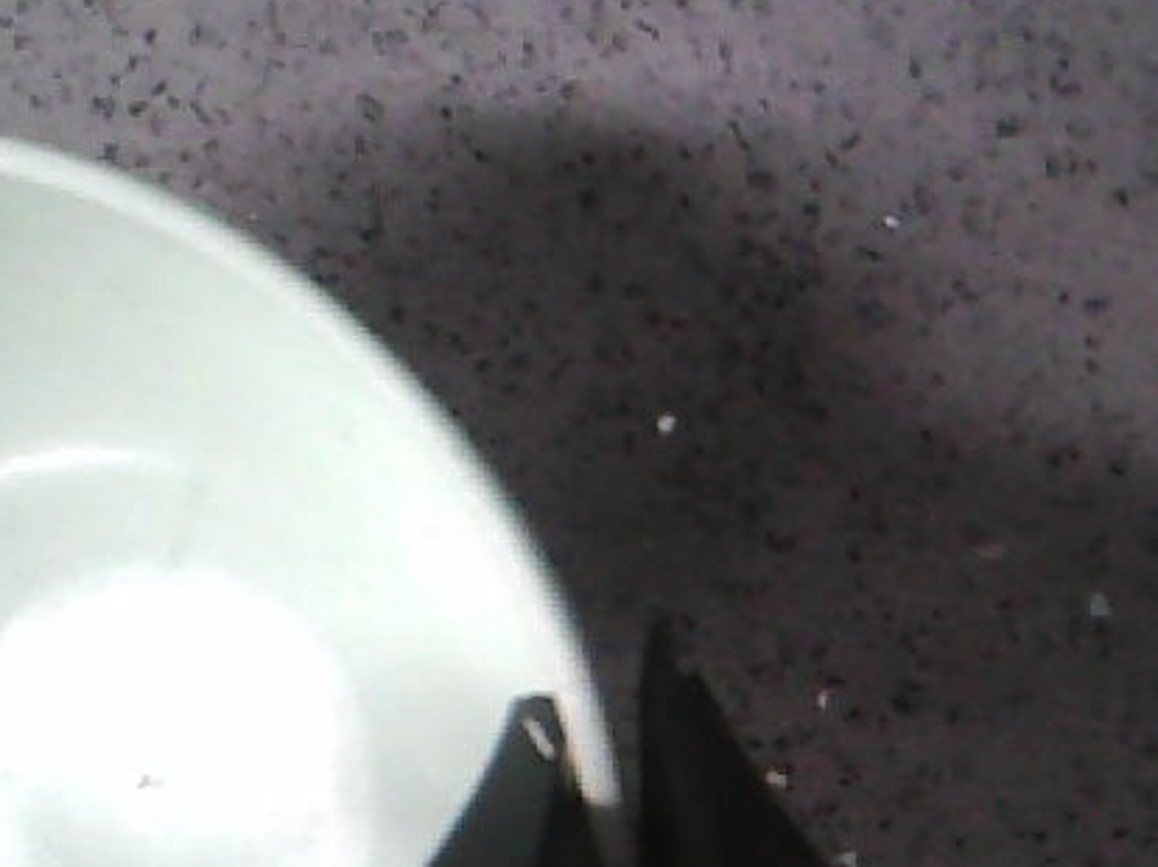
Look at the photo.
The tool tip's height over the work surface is 0.063 metres.
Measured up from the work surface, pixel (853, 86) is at 0.000 metres.
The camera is 0.176 metres above the work surface.
